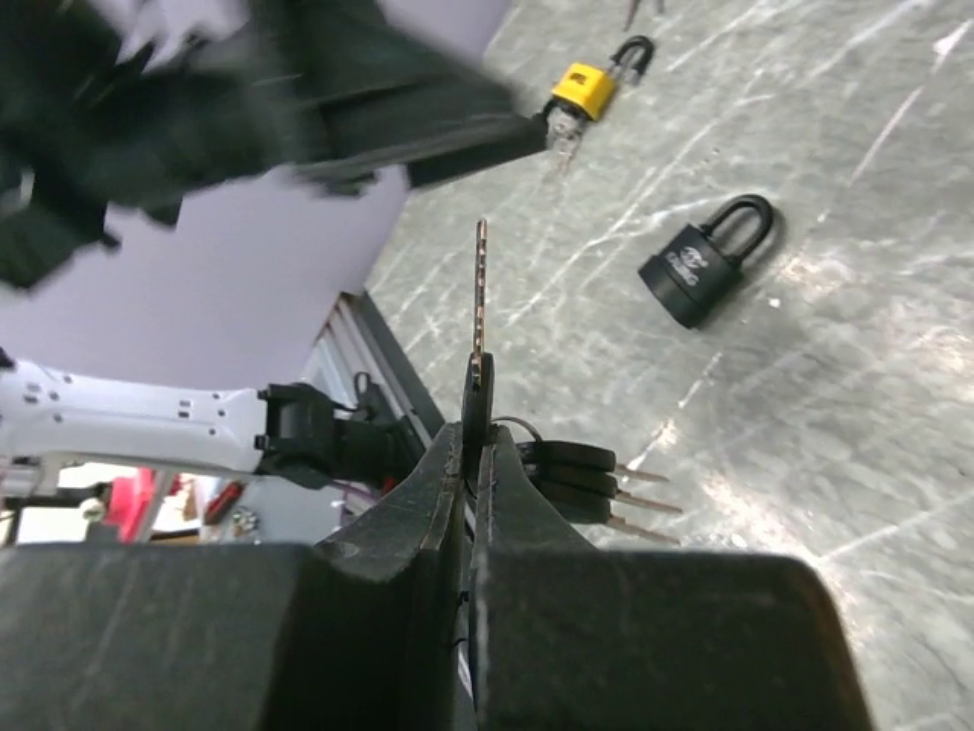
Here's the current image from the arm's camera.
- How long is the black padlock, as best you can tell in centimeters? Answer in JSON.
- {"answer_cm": 9.0}
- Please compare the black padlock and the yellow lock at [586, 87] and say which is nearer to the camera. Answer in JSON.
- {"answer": "black padlock"}
